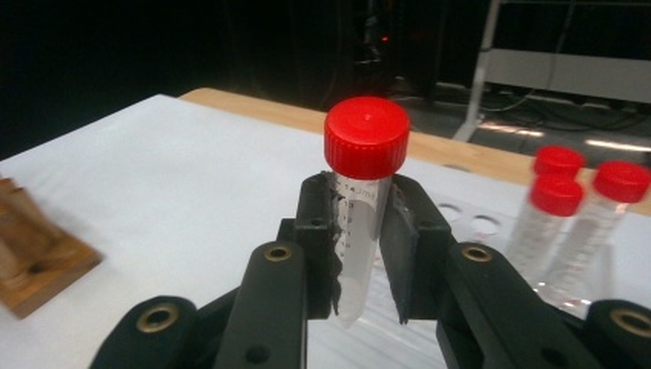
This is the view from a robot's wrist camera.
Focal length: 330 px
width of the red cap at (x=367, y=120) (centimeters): 1.7
